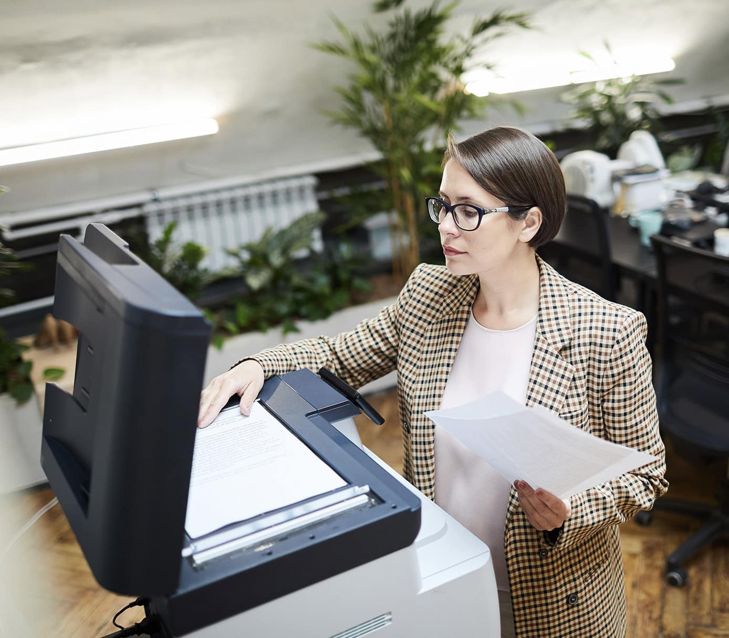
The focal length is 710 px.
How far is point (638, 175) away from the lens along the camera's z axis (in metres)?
3.45

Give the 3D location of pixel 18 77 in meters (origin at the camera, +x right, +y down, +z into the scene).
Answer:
(-1.45, -1.01, 2.98)

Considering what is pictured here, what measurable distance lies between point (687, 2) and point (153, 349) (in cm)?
507

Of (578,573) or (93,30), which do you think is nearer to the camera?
(578,573)

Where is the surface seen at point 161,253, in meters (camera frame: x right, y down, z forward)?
(-1.00, -0.32, 3.51)

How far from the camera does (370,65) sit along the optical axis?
3389 mm

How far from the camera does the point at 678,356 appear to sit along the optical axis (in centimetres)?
249

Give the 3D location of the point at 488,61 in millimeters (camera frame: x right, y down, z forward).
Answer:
(750, -1565, 4332)

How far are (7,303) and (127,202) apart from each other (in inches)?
31.6

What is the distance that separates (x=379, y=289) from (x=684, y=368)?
1925 mm

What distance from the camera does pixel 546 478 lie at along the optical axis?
3.07 ft

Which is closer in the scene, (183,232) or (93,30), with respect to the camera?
(93,30)

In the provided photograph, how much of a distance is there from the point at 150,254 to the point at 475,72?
2.28m

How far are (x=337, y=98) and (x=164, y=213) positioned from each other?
1162mm

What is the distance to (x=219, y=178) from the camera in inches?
162

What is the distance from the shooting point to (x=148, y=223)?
3941mm

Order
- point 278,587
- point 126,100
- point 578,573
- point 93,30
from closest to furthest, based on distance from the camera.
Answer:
point 278,587, point 578,573, point 93,30, point 126,100

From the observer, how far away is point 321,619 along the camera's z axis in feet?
2.47

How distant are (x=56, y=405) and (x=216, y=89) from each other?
296cm

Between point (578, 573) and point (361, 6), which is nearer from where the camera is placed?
point (578, 573)

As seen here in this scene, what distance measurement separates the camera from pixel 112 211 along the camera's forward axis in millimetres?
3895

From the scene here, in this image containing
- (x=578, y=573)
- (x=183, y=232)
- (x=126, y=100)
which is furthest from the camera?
(x=183, y=232)

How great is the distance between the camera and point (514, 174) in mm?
1140
